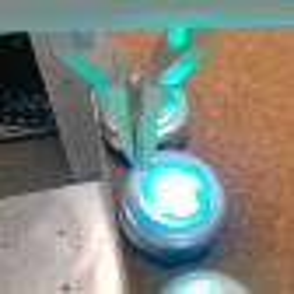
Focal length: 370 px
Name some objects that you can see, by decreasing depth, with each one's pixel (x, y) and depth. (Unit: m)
1. black computer keyboard: [26, 110]; 1.960 m
2. perforated metal bracket: [68, 96]; 1.311 m
3. perforated metal bracket: [64, 239]; 0.687 m
4. round silver push light: [173, 131]; 0.258 m
5. round silver push light: [173, 208]; 0.215 m

